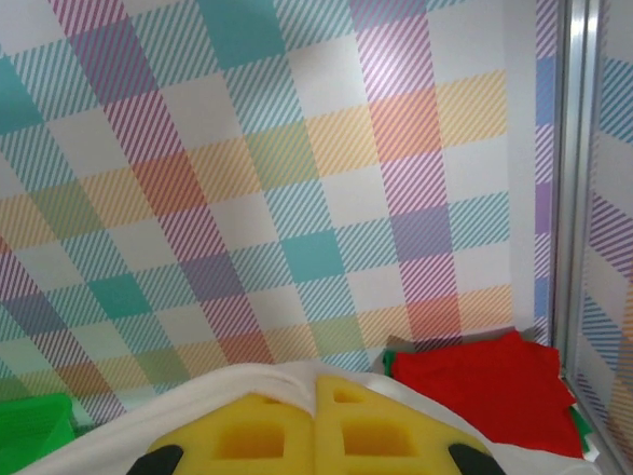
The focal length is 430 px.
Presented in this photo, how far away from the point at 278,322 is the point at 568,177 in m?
0.51

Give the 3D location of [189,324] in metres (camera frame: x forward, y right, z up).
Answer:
(0.759, -0.230, -0.157)

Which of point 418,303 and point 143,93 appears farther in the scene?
point 418,303

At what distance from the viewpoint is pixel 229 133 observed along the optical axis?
0.58 m

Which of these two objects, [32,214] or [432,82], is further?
[32,214]

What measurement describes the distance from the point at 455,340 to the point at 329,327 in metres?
0.23

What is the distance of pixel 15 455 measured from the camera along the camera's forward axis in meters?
0.85

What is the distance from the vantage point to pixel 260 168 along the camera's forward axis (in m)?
0.61

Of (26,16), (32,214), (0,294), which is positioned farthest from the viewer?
(0,294)

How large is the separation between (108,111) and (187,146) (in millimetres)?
113

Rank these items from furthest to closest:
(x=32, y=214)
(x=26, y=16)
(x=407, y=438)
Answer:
(x=32, y=214) → (x=26, y=16) → (x=407, y=438)

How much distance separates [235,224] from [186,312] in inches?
8.17

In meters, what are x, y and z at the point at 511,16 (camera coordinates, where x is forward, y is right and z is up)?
(0.511, 0.235, 0.265)

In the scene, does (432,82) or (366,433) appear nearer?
(366,433)

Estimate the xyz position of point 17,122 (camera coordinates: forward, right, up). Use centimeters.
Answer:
(57.5, -41.6, 16.0)

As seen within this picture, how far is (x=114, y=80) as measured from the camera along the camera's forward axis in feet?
1.79

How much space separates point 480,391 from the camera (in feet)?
2.18

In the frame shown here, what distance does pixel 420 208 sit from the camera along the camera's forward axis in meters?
0.64

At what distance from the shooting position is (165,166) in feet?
1.99

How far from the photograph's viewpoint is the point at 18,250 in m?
0.68

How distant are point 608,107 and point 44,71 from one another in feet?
2.32

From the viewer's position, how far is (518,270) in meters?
0.70

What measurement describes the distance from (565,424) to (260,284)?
49.9cm
